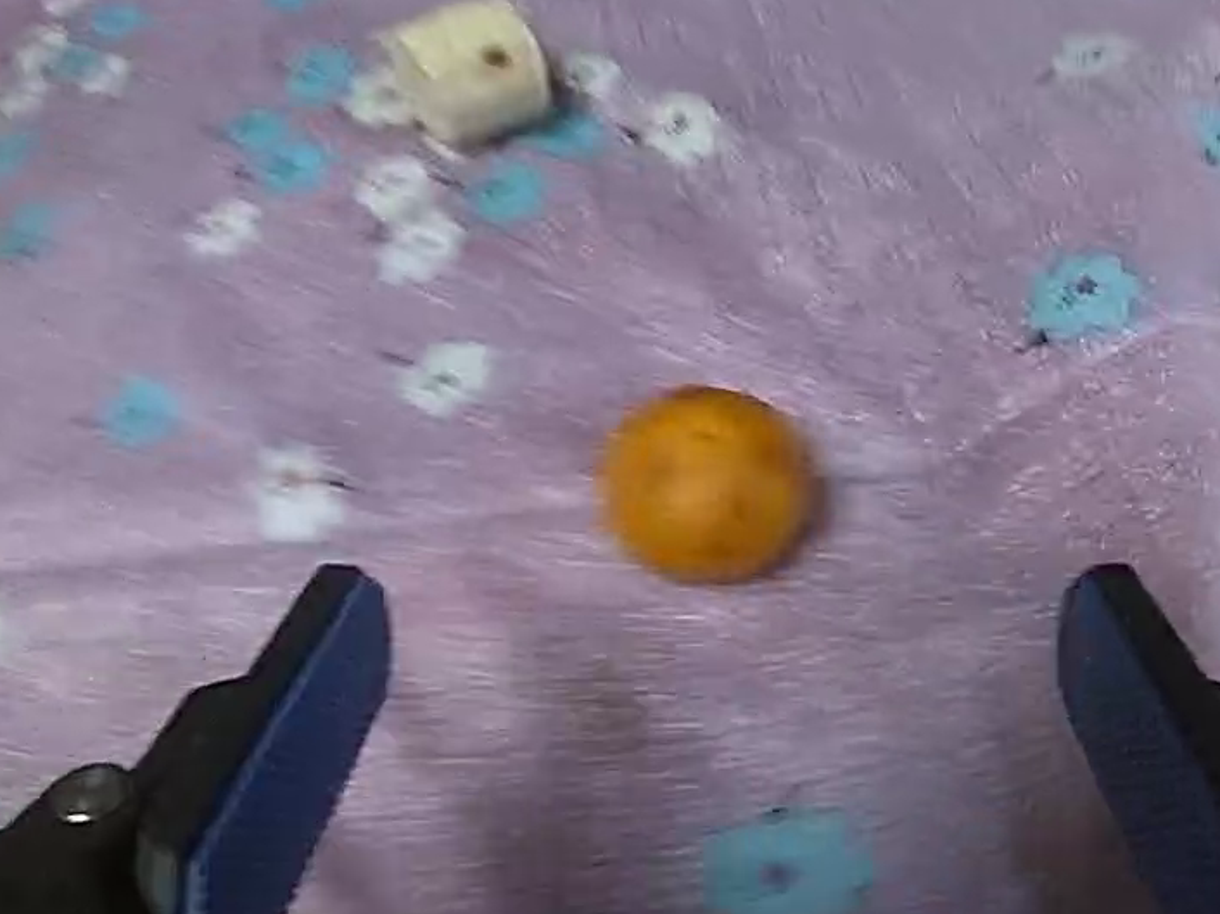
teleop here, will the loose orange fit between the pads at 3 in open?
yes
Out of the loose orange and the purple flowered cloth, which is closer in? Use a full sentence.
Of the loose orange and the purple flowered cloth, the one in front from the camera's view is the loose orange.
